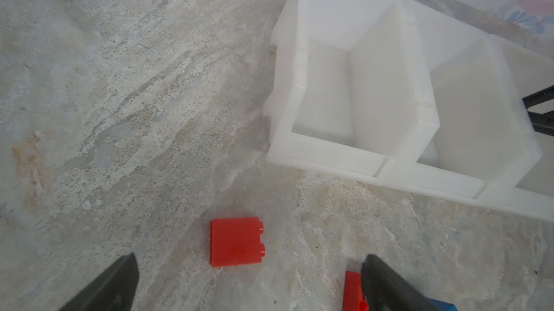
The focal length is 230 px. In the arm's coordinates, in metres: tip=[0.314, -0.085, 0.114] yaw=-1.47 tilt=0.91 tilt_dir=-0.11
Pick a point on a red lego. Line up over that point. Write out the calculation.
Red lego: at (236, 247)
Going straight down, the gripper lands at: (214, 258)
Gap right in the picture ≈ 0.017 m
Gap up in the picture ≈ 0.007 m
Picture right, in the arm's axes = (cos(yaw), sin(yaw)) = (cos(-1.47), sin(-1.47)) = (0.101, -0.995)
Picture up, in the arm's axes = (-sin(yaw), cos(yaw)) = (0.995, 0.101)
Move = gap right × picture right + gap up × picture up = 0.017 × (0.101, -0.995) + 0.007 × (0.995, 0.101) = (0.009, -0.016) m
Target = tip + move = (0.314, -0.085) + (0.009, -0.016) = (0.323, -0.101) m
Distance to move = √(0.009² + (-0.016)²) = 0.018 m
Already lined up (within 0.02 m)? 0.018 < 0.02, so yes
